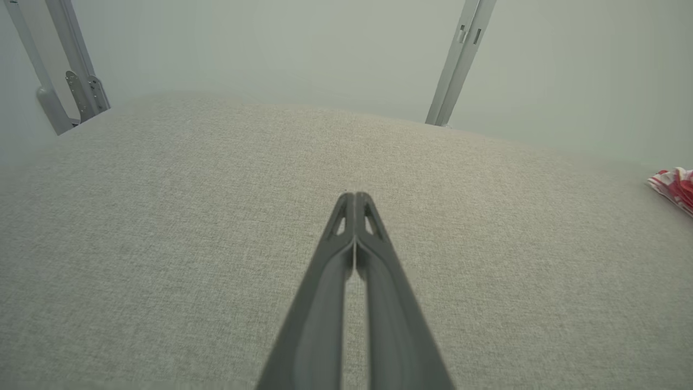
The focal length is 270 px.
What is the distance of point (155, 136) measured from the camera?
0.303 m

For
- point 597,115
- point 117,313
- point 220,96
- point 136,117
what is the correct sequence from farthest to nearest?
point 597,115 → point 220,96 → point 136,117 → point 117,313

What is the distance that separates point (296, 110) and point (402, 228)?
0.271m

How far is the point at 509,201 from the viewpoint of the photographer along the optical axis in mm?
289

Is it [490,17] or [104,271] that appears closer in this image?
[104,271]

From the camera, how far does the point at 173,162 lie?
0.266 m

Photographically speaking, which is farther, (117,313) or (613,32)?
(613,32)

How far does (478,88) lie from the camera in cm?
72.8

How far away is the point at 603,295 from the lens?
8.27 inches

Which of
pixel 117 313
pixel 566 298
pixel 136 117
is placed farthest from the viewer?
pixel 136 117

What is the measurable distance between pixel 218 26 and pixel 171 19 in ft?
0.398

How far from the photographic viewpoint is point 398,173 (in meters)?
0.300

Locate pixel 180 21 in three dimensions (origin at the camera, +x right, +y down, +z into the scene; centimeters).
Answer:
(-42.4, -42.2, 65.3)

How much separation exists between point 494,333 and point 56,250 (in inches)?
12.48

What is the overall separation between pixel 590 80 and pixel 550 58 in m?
0.143

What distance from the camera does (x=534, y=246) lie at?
240 mm

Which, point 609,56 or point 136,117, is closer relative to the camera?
point 136,117

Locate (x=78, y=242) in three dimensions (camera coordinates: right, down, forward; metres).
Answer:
(-0.199, 0.042, 0.186)

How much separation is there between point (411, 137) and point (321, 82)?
44.1 cm

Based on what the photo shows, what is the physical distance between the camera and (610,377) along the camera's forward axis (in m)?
0.165

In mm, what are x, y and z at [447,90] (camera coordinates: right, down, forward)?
(283, -269, 733)

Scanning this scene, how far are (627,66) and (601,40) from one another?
0.398ft

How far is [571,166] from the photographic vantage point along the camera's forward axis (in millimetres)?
398
